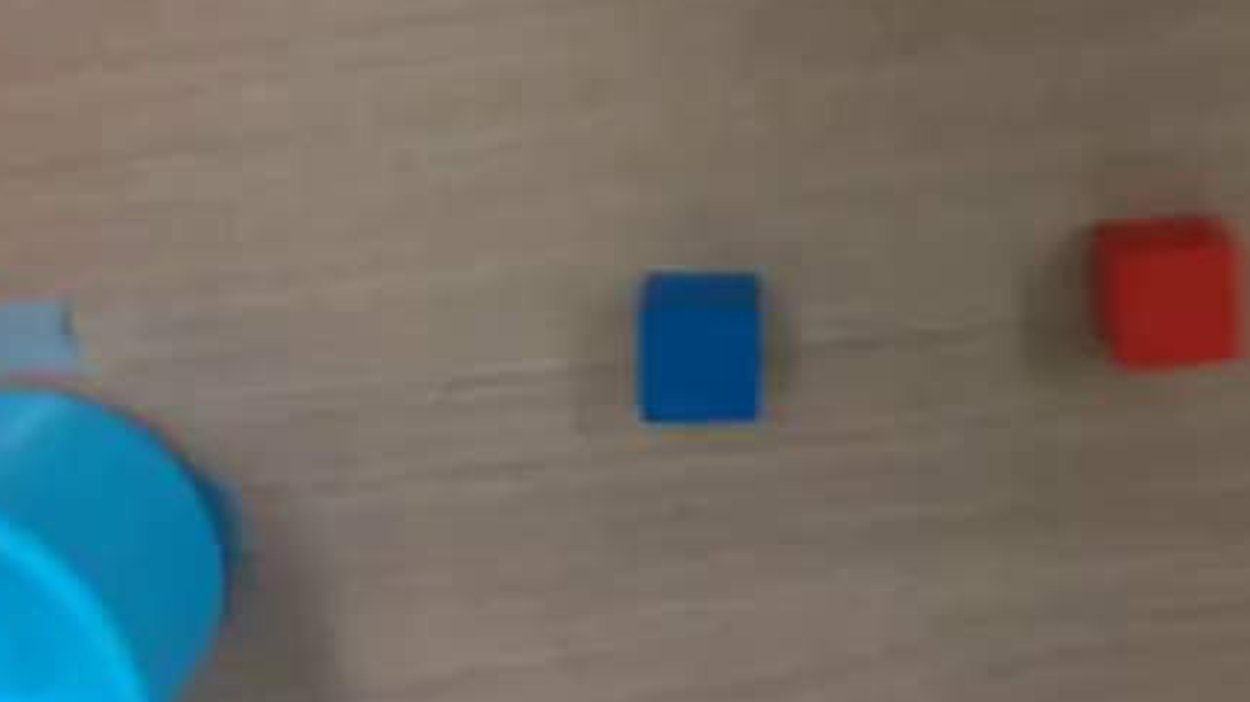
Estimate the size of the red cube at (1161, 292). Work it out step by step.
Physical size ≈ 3.0 cm
Edge pixels: (1093, 298), (1244, 287)
Apparent size = √((1244 - 1093)² + (298 - 287)²) = 151 px
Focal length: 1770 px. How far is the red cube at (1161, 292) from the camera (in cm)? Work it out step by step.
Depth = focal length · physical size / apparent size = 1770 · 3.0 / 151 = 35.2 cm
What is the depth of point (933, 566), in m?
0.40
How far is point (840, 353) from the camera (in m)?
0.39
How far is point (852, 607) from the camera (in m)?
0.41
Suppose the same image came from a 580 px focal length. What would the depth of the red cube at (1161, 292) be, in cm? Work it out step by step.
Depth = focal length · physical size / apparent size = 580 · 3.0 / 151 = 11.5 cm
